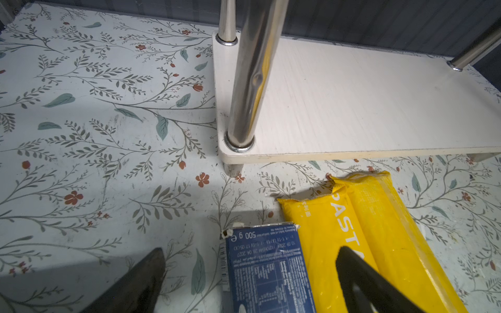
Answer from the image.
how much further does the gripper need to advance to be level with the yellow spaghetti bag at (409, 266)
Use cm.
5.0

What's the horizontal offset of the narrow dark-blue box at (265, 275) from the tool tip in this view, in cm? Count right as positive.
1.3

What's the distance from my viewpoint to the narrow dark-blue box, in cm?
14.9

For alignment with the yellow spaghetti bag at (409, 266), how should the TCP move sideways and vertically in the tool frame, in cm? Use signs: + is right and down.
(16.4, 8.8)

